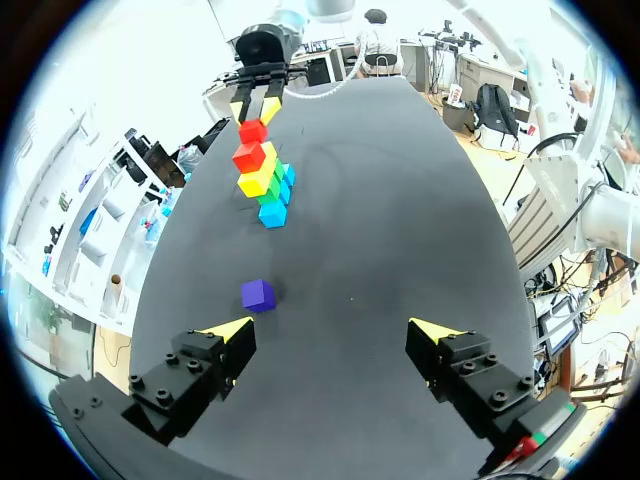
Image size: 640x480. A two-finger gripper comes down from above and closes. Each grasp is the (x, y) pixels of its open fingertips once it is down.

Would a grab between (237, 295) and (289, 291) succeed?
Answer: Yes

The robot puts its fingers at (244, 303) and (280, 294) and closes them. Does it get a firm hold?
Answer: Yes

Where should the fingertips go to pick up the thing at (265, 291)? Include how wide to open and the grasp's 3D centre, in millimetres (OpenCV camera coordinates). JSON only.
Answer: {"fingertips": [[245, 314], [278, 281]], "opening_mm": 63, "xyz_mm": [-86, 68, 251]}

